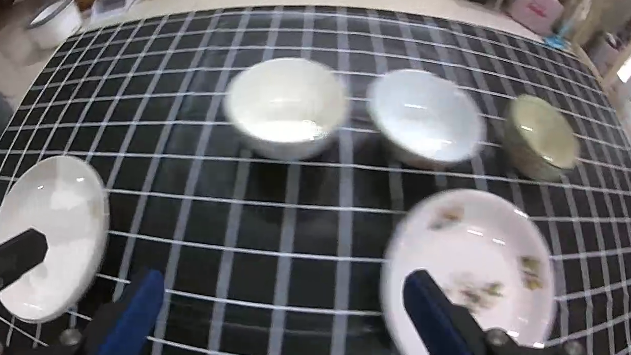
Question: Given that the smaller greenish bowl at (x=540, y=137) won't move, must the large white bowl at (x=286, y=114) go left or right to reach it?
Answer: right

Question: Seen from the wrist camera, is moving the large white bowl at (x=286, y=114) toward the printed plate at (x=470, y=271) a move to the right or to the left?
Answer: right

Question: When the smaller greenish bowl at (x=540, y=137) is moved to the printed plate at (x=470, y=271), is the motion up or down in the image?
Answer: down

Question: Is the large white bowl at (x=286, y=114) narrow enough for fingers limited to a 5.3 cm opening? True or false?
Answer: false

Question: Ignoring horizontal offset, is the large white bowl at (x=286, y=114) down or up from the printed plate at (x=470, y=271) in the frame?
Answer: up

